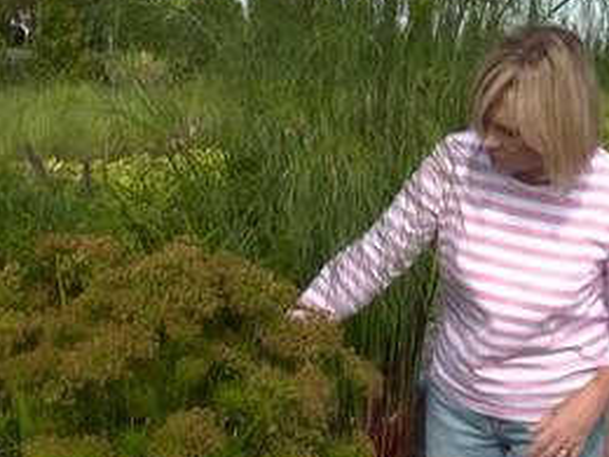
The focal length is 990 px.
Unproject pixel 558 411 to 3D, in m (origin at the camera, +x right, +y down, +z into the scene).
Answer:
(0.51, 0.37, 1.93)

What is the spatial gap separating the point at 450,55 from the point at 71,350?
1669mm

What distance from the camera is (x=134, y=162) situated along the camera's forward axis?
3.67m

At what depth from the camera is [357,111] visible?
9.34ft

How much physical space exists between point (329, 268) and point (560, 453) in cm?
74

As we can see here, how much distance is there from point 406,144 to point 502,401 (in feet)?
3.12

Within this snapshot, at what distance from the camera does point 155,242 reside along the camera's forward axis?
2.91m

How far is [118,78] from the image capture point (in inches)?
147

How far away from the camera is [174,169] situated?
3086 mm

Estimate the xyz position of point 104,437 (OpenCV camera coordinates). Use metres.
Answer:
(-0.34, 0.36, 1.69)

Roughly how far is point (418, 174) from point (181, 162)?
113cm

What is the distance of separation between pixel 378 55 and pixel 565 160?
100cm

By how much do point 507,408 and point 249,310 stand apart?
27.0 inches

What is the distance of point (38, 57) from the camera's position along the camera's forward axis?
1328cm

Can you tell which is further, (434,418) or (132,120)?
(132,120)

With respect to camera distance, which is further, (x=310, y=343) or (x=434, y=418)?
(x=434, y=418)

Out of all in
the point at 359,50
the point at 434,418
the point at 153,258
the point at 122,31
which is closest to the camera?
the point at 153,258

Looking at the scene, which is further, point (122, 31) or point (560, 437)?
point (122, 31)

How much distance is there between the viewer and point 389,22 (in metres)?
2.89

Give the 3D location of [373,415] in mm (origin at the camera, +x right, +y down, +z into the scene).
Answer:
(203, 543, 2819)

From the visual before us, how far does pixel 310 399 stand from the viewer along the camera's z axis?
1.71m

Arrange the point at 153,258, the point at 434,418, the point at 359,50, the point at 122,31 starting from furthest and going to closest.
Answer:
the point at 122,31 → the point at 359,50 → the point at 434,418 → the point at 153,258

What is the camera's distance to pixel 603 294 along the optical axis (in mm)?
2154
